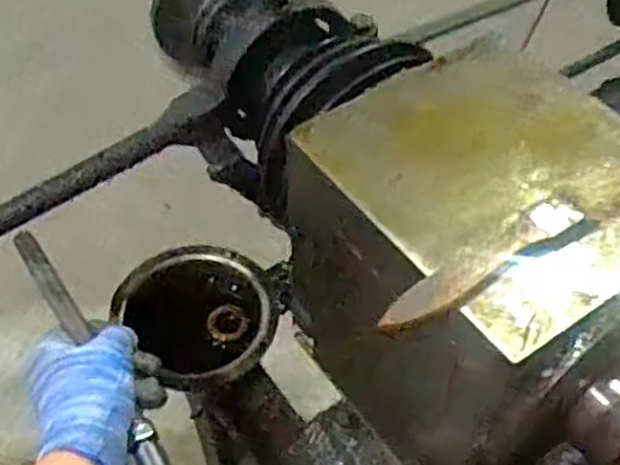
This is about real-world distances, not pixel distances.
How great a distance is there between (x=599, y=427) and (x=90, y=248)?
1524 mm

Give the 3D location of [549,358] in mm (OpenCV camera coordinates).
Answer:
(107, 57, 343)

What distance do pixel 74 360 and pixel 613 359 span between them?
30.7cm

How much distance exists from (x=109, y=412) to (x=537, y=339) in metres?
0.258

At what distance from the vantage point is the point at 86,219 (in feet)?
5.590

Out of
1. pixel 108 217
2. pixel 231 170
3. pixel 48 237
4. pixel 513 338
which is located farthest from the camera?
pixel 108 217

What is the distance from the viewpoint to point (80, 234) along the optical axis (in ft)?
5.582

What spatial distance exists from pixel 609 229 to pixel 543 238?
3.7 cm

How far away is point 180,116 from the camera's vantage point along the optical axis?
0.534 metres

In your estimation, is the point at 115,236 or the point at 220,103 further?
the point at 115,236

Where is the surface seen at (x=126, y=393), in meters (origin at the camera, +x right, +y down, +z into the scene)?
(-0.112, 0.098, 0.466)

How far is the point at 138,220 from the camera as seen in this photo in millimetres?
1838

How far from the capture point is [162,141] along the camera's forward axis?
532 millimetres

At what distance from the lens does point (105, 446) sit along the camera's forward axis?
43.9 cm

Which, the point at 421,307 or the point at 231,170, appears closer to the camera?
the point at 421,307

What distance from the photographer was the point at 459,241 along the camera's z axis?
1.267 ft

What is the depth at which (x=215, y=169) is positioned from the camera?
1.773 feet

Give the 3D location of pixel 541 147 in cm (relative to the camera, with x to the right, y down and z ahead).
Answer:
(12.1, -4.5, 40.0)

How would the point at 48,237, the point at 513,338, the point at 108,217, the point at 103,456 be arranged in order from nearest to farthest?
the point at 513,338 < the point at 103,456 < the point at 48,237 < the point at 108,217

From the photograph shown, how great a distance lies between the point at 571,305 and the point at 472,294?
0.043 m

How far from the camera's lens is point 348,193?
0.379m

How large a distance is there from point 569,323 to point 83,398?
28.0 centimetres

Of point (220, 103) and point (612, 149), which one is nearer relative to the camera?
point (612, 149)
